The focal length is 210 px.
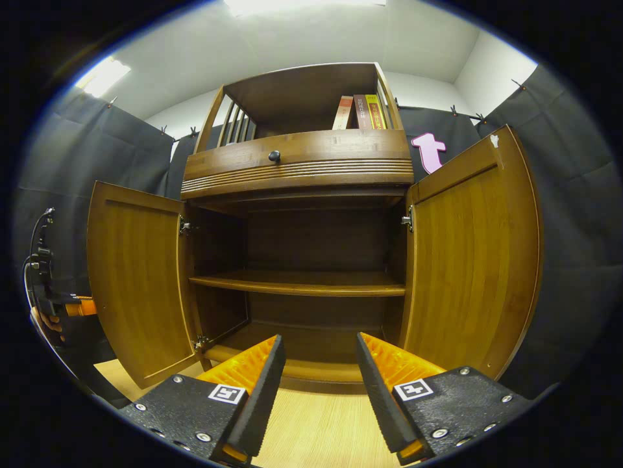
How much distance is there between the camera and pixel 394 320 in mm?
497

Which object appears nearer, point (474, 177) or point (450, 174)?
point (474, 177)

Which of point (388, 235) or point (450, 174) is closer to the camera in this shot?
point (450, 174)

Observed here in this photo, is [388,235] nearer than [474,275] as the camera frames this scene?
No

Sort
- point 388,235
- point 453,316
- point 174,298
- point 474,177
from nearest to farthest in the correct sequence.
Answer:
point 474,177
point 453,316
point 174,298
point 388,235

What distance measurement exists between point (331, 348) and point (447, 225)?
58.6cm

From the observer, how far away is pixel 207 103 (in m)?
1.16

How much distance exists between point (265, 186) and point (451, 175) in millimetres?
348

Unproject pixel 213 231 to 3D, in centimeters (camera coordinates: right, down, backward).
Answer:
(-31.4, -1.2, -61.2)

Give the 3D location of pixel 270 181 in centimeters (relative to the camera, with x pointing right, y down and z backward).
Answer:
(-8.6, -12.6, -42.3)

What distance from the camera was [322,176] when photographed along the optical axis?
403 mm

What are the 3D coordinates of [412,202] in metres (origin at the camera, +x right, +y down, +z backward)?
(0.196, -0.070, -0.366)

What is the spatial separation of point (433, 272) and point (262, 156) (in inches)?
17.16

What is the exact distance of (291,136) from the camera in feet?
1.43

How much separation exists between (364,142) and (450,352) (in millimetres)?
458

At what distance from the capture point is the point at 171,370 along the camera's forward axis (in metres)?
0.33

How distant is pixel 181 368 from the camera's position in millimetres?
372

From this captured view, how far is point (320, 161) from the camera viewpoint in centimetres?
41.0

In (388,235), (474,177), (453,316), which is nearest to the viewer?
(474,177)

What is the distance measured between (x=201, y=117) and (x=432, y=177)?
5.142ft

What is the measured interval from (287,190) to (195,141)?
1.11 m

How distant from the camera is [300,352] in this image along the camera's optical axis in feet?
1.87

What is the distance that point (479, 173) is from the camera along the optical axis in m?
0.16
